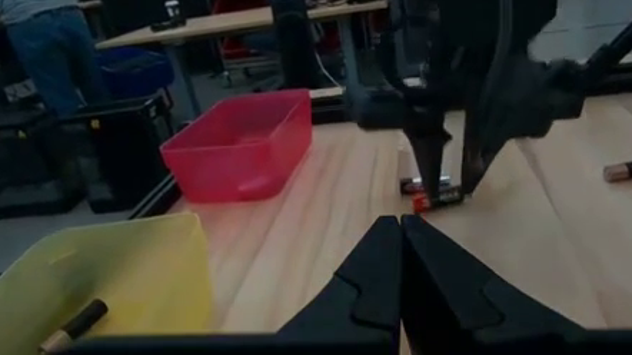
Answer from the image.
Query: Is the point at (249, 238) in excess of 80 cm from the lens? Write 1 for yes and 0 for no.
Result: 0
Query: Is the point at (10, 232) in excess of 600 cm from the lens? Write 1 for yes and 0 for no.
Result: 0
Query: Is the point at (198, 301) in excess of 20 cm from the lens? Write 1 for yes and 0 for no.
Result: 1
